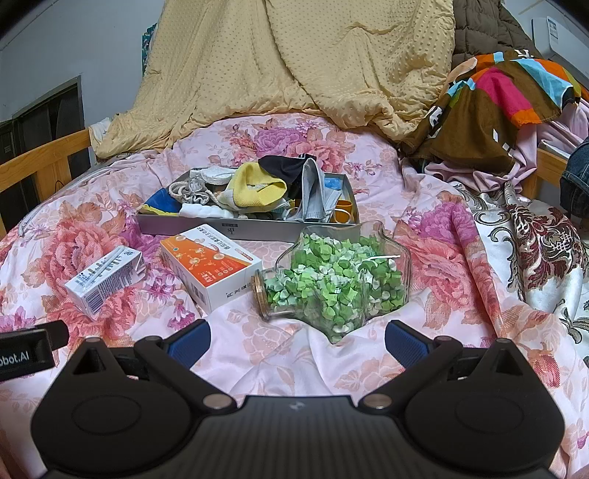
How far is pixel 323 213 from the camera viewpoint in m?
0.386

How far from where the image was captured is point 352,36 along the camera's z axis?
2.492 ft

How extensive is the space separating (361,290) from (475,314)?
149 mm

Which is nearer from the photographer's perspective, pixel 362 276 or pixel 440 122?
pixel 362 276

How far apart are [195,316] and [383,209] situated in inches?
15.03

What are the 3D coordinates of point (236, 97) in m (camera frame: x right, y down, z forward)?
(-0.188, -0.483, 0.718)

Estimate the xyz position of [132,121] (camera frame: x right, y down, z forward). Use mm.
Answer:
(-563, -458, 721)

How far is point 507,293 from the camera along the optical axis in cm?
26.7

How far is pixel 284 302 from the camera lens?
282 mm

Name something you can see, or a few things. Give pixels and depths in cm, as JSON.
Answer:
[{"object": "blue cloth", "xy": [161, 202], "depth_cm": 45.8}, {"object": "black sock", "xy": [285, 165], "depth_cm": 38.9}, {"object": "grey face mask", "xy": [313, 191], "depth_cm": 38.2}, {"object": "yellow sock", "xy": [257, 187], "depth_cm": 39.5}, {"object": "shallow grey box", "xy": [264, 231], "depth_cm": 38.8}, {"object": "beige quilt", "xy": [294, 66], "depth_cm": 74.1}]

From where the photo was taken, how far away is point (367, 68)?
76.4cm

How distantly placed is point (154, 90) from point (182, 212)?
87.5 cm

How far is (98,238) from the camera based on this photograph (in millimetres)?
338

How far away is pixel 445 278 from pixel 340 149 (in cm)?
47.5

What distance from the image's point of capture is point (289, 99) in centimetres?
69.9

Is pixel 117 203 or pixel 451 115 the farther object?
pixel 451 115

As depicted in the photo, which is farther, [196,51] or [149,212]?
[196,51]

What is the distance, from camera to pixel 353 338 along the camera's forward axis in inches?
9.45
